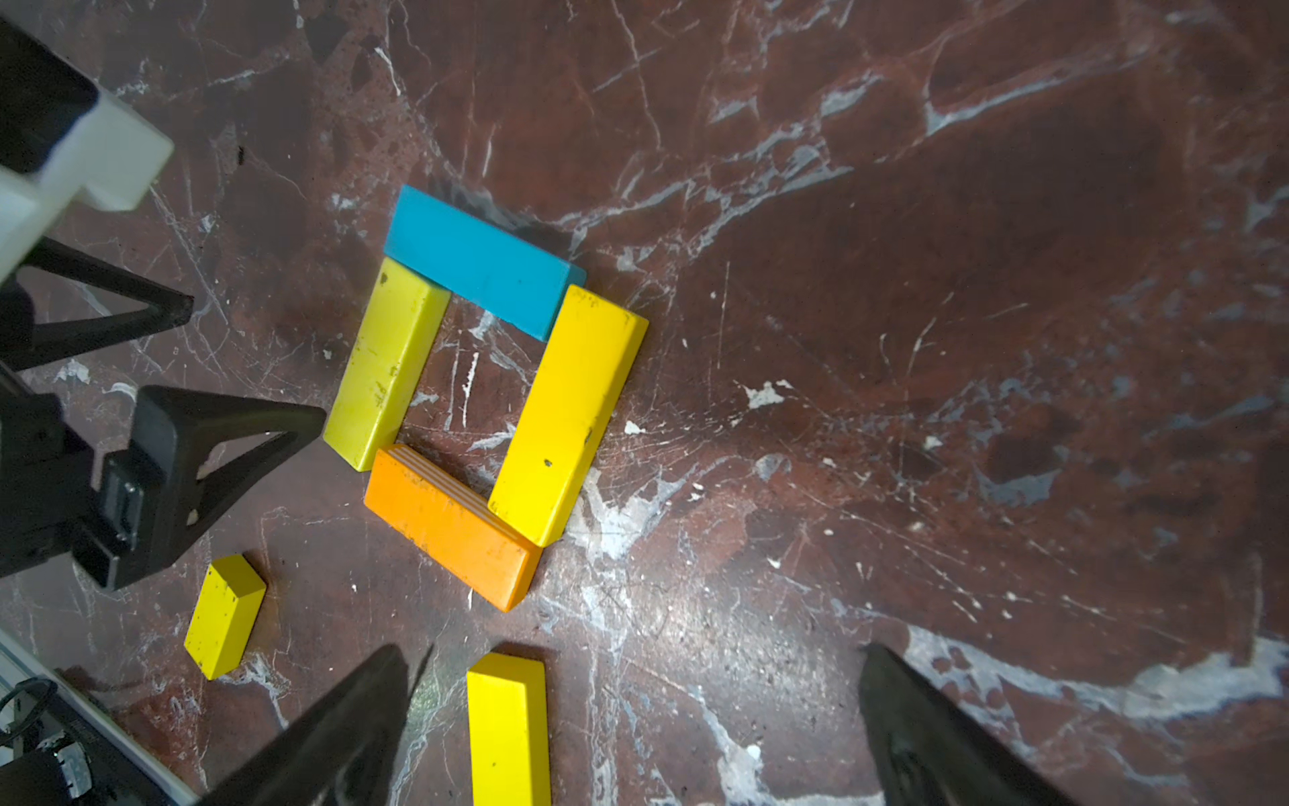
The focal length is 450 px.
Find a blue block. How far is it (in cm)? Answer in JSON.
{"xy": [512, 278], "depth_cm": 17.6}
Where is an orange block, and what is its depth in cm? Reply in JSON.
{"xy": [418, 499], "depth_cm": 19.8}
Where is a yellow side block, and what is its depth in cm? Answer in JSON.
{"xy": [409, 303], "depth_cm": 19.6}
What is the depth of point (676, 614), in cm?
17.3
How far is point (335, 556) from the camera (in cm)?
24.0
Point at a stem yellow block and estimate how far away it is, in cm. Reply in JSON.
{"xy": [503, 681], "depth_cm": 18.6}
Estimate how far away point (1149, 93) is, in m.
0.119
